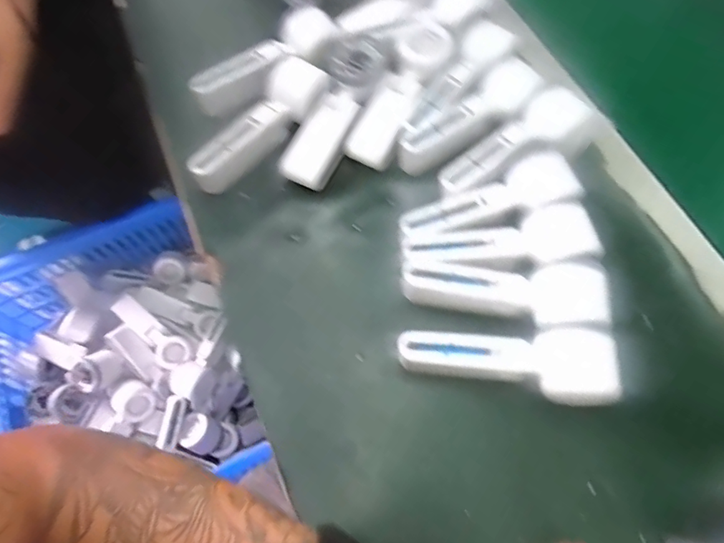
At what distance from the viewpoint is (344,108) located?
491mm

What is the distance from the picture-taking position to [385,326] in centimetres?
42.8

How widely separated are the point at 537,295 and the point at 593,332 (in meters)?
0.05

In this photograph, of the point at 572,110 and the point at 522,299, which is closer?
the point at 522,299

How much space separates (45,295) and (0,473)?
71.1cm

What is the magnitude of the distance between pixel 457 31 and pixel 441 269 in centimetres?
27.0

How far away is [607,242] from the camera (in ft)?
1.48

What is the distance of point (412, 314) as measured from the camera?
431mm

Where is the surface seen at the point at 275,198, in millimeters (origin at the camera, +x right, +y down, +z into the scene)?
(-85, -72, 480)

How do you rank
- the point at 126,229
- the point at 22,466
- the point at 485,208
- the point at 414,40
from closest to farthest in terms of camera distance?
the point at 22,466, the point at 485,208, the point at 414,40, the point at 126,229

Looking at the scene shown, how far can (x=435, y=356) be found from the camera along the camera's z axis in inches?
15.31

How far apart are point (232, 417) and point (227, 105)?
584 millimetres

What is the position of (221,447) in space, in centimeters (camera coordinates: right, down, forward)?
(-23.1, 28.9, 81.8)

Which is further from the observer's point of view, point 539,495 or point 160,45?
point 160,45

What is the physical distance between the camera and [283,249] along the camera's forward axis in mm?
463

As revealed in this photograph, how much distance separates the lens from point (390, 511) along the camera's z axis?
1.234 ft

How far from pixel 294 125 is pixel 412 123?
117mm

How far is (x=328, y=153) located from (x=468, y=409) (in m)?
0.27

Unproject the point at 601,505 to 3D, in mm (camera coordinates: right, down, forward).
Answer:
(182, 178, 379)

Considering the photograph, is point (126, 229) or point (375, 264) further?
point (126, 229)

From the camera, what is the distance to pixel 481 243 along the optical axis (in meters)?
0.42

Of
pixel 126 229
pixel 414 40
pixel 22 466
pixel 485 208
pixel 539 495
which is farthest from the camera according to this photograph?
pixel 126 229

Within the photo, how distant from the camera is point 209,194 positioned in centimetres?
48.7
